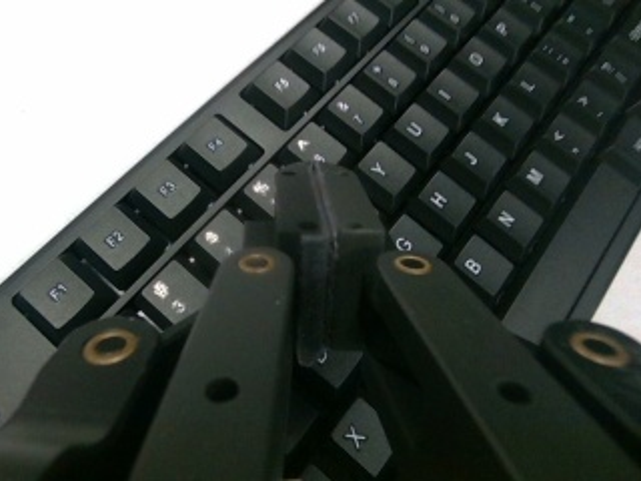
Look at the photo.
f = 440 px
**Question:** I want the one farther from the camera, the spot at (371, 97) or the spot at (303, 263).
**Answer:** spot at (371, 97)

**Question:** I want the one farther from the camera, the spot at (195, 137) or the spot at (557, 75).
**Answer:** spot at (557, 75)

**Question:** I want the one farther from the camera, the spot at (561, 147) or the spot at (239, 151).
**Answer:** spot at (561, 147)

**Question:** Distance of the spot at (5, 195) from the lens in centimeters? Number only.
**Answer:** 12.4

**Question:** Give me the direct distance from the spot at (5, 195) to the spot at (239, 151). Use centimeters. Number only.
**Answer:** 7.5

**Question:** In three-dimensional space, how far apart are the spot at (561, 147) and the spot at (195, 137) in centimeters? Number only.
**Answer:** 11.4

